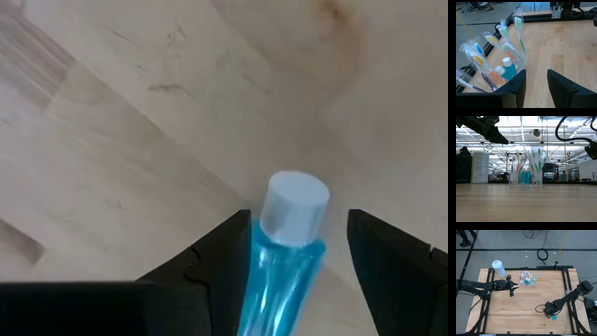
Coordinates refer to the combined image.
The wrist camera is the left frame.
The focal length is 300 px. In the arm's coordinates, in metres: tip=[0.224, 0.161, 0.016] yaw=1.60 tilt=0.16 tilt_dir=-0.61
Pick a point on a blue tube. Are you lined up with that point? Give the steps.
Blue tube: pixel (291, 232)
Going straight down, the gripper lands at: (299, 199)
Gap right in the picture ≈ -0.002 m
Gap up in the picture ≈ -0.015 m
Picture right, in the arm's axes = (cos(yaw), sin(yaw)) = (cos(1.60), sin(1.60)) = (-0.029, 1.000)
Picture up, in the arm's axes = (-sin(yaw), cos(yaw)) = (-1.000, -0.029)
Move = gap right × picture right + gap up × picture up = -0.002 × (-0.029, 1.000) + (-0.015) × (-1.000, -0.029) = (0.015, -0.002) m
Target = tip + move = (0.224, 0.161) + (0.015, -0.002) = (0.239, 0.159) m
Distance to move = √(0.015² + (-0.002)²) = 0.015 m
Lined up (within 0.02 m)? 0.015 < 0.02, so yes
